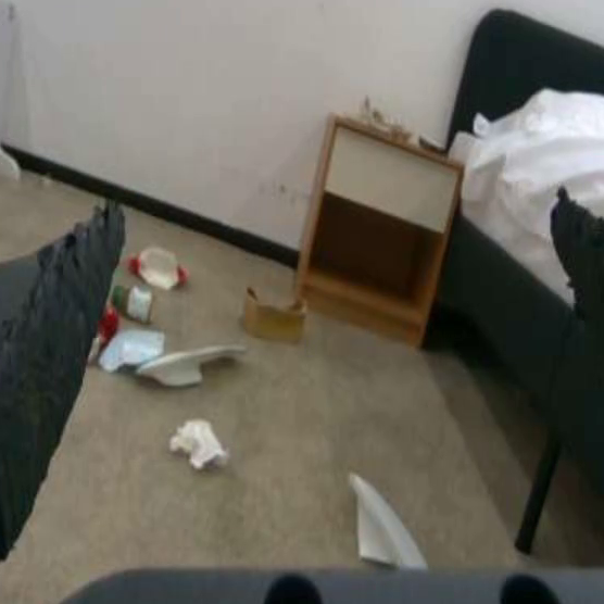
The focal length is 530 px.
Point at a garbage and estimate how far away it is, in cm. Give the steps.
Pixel: (194, 438)
Edges: (178, 429), (225, 462)
Span in pixels = √((225 − 178)² + (462 − 429)²) = 57 px
True span ≈ 8.9 cm
Depth = focal length × true span ÷ span in pixels = 530 × 8.9 ÷ 57 = 82.8 cm
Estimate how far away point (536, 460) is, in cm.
122.1
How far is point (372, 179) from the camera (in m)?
1.537
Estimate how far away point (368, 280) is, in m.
1.783
